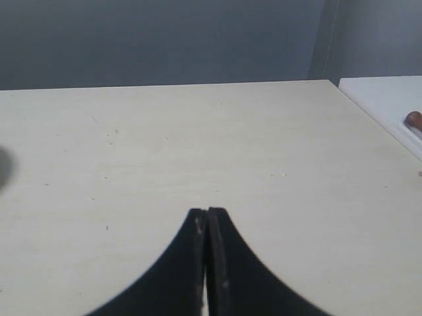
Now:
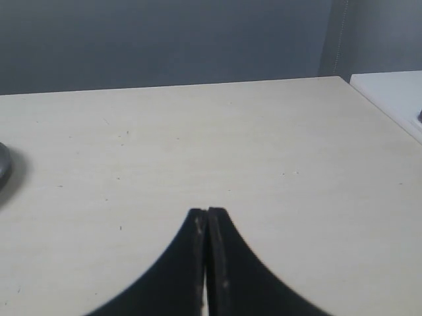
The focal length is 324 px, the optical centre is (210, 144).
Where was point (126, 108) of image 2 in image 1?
[116, 106]
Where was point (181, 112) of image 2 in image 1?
[171, 111]
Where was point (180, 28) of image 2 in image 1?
[172, 28]
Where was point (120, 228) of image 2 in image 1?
[108, 228]
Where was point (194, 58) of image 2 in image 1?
[185, 58]
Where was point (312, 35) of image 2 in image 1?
[302, 38]
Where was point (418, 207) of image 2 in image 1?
[404, 210]
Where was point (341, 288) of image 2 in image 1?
[329, 289]
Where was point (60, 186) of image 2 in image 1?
[46, 185]
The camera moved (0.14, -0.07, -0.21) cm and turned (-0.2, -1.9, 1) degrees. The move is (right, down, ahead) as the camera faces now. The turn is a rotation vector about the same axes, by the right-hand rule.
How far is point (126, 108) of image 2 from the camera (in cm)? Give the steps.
Same point in image 1: (116, 106)
Lens distortion: small
Without the rotation = (116, 106) rotated by (0.2, 1.9, -1) degrees = (127, 107)
Disparity in x = 127 - 126 = 1 px, too small to triangulate
Depth ≈ 58.9 cm
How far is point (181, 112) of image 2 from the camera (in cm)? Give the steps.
Same point in image 1: (171, 111)
Lens distortion: small
Without the rotation = (171, 111) rotated by (0.2, 1.9, -1) degrees = (181, 111)
Disparity in y = 111 - 112 = -1 px, too small to triangulate
Depth ≈ 57.7 cm
